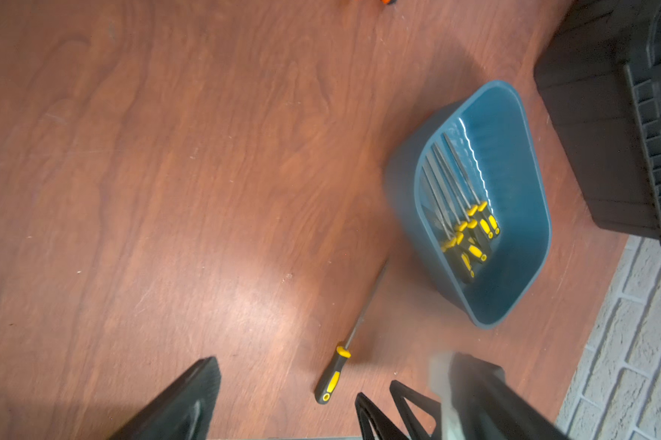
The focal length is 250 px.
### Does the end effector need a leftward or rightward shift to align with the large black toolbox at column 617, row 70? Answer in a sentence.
With respect to the fingers, the large black toolbox is located on the right.

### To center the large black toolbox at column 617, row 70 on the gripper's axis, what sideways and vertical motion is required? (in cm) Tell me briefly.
It's 32.3 cm right and 10.2 cm up.

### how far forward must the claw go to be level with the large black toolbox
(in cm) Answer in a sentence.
Projected onto the approach axis, the distance from the fingertips to the large black toolbox comes to 26.9 cm.

